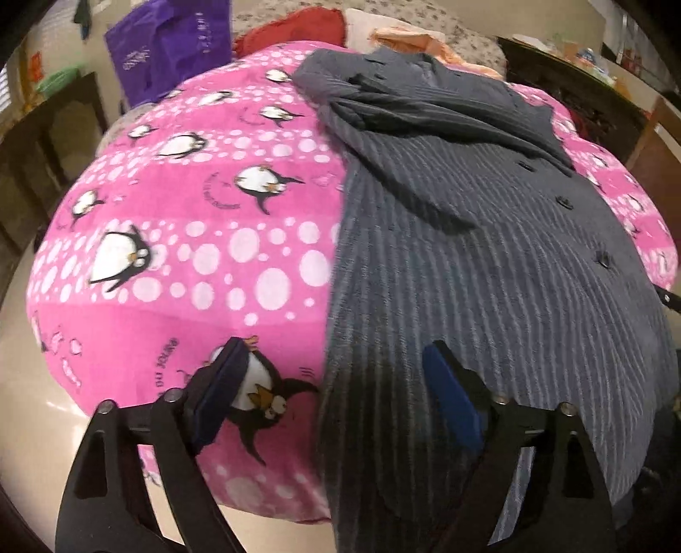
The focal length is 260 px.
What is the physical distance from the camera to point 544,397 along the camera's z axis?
0.091 m

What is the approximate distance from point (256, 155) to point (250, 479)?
22.4 centimetres

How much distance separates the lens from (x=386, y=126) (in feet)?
0.713

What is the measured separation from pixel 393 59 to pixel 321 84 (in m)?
0.199

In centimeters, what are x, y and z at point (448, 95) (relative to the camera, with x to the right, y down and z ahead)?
(12.0, -19.9, 21.5)

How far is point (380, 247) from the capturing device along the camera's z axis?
147 mm

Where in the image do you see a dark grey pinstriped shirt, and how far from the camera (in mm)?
(468,255), 139 mm

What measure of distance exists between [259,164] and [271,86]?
0.678 ft

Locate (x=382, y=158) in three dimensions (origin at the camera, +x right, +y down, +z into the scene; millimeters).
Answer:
(34, -91, 182)

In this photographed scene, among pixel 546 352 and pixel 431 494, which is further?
pixel 546 352

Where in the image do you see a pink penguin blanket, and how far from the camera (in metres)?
(191, 255), 0.135 metres

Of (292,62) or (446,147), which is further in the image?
(292,62)

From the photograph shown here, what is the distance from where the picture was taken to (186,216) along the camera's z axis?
151 mm

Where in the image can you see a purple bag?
(170, 46)

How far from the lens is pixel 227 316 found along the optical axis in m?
0.119

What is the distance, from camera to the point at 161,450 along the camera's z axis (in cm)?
4.5

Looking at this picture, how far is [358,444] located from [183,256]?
133 mm

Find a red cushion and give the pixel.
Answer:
(294,30)

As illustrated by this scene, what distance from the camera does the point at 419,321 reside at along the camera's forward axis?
12.2 centimetres

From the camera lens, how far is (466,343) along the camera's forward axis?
0.375 ft

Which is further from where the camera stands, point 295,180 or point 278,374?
point 295,180
